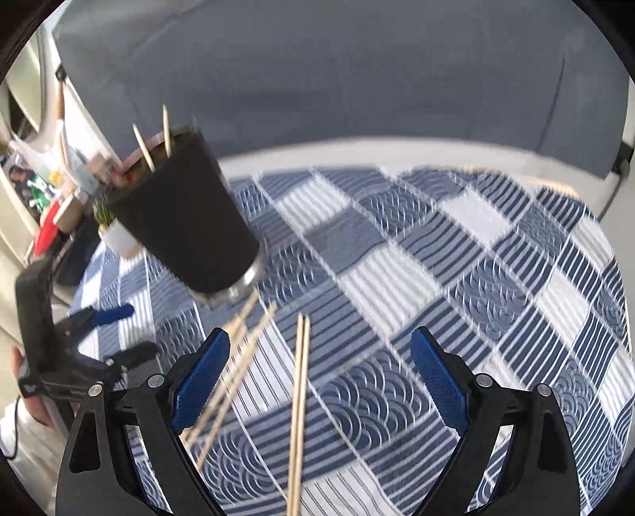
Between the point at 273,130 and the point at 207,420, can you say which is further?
the point at 273,130

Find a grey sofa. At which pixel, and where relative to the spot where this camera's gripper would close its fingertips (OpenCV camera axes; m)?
[357,72], offset (0.056, -0.306, 0.132)

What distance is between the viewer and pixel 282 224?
0.30 meters

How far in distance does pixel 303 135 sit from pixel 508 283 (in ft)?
1.22

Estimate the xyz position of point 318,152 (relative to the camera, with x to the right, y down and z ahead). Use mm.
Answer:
(4, -193, 392)

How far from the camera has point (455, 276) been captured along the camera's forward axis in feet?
0.70

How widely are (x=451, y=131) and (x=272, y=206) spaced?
12.05 inches

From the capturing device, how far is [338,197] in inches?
11.97

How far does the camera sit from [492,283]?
0.20 m

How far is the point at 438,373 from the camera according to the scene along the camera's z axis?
7.7 cm

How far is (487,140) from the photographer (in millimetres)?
292

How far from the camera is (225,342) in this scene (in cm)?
10.6

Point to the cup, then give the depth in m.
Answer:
[183, 222], 0.170 m

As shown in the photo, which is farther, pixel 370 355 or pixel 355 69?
pixel 355 69

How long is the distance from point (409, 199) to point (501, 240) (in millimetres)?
123

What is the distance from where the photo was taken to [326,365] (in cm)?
19.7

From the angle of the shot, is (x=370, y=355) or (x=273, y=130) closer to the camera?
(x=370, y=355)

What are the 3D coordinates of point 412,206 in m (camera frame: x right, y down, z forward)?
(0.113, -0.068, 0.269)

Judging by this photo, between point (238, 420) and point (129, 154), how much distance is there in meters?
0.63
